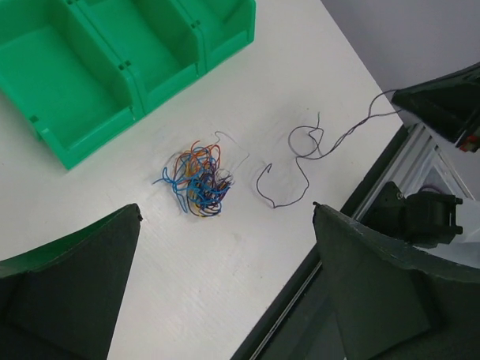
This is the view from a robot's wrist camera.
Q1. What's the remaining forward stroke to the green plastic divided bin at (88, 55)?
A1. 28.2 centimeters.

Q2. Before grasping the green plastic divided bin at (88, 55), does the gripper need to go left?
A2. Yes.

